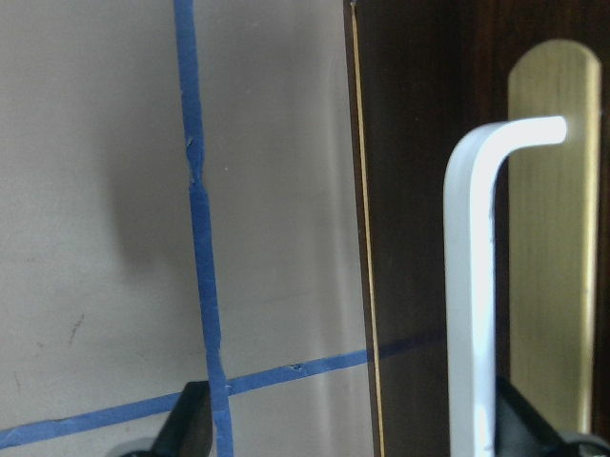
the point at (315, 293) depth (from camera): 28.1cm
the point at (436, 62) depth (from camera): 18.5cm
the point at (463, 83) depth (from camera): 17.0cm
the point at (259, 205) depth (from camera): 26.2cm
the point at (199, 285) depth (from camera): 25.6cm
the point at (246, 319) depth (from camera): 26.8cm
